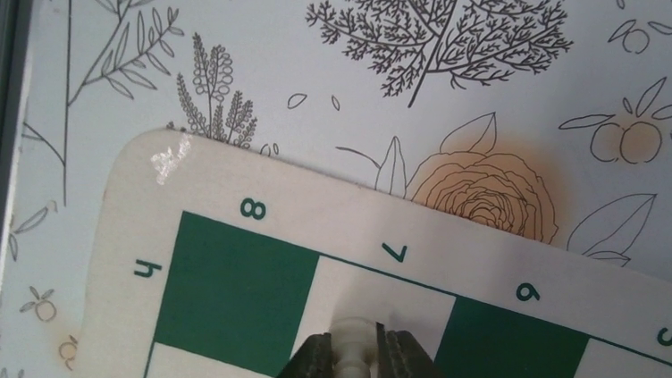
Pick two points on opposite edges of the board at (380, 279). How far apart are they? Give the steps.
Physical size: about 14.9 cm
Opposite edges: (88, 279), (655, 279)
Size in the image = 655 - 88 = 567 px
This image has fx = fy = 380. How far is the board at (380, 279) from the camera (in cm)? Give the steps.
Depth = focal length * physical size / size in the image = 380 * 14.9 / 567 = 10.0 cm
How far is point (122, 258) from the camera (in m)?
0.10
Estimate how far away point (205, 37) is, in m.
0.09
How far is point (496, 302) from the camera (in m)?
0.10
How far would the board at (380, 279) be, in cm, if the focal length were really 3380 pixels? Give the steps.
Depth = focal length * physical size / size in the image = 3380 * 14.9 / 567 = 88.8 cm
